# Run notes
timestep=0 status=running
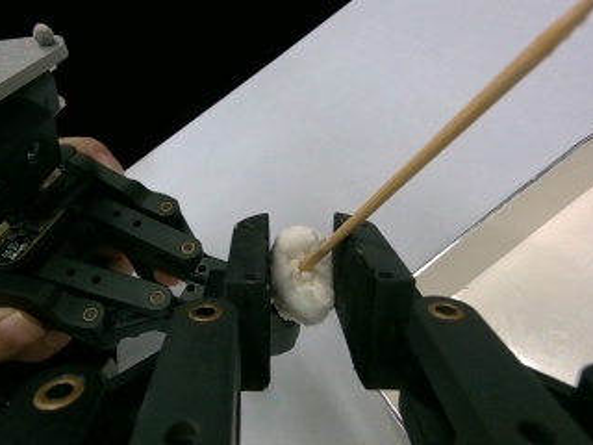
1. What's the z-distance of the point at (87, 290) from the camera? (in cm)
13.8 cm
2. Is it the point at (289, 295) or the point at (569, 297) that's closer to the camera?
The point at (289, 295)
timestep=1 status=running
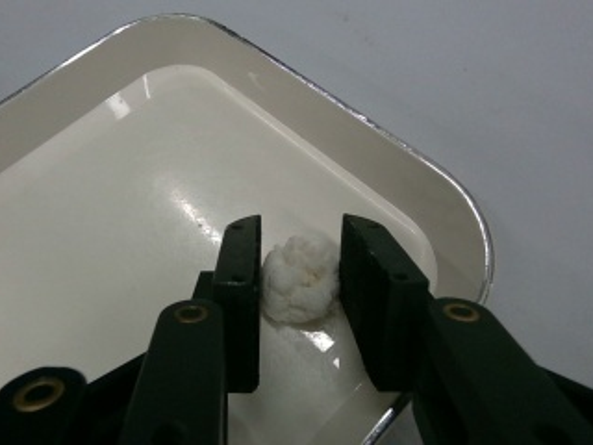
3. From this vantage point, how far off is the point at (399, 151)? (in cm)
11.5 cm
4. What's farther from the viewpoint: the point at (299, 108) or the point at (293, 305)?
The point at (299, 108)
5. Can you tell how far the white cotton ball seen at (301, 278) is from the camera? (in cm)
8.7 cm
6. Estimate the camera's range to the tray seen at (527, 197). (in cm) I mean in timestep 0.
16.6 cm
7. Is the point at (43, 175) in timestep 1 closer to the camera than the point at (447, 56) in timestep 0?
Yes
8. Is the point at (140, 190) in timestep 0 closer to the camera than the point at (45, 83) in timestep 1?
No
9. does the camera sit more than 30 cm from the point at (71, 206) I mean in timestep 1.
No
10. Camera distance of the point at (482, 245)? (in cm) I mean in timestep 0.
16.6 cm
